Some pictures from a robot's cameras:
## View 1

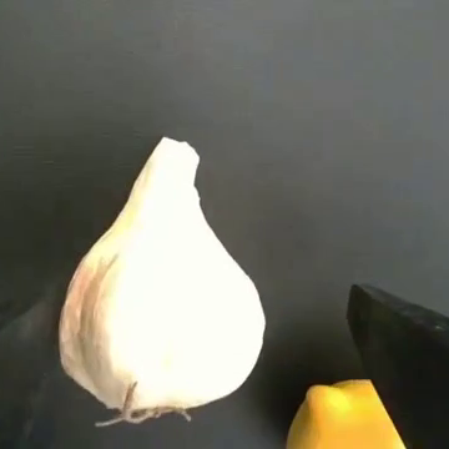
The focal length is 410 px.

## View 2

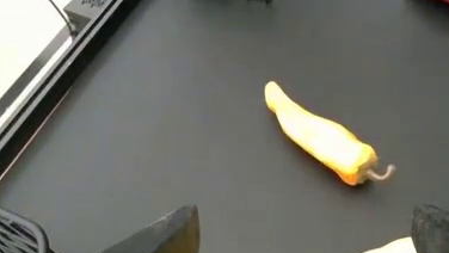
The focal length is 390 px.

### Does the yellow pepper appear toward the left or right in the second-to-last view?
right

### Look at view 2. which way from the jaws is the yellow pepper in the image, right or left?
right

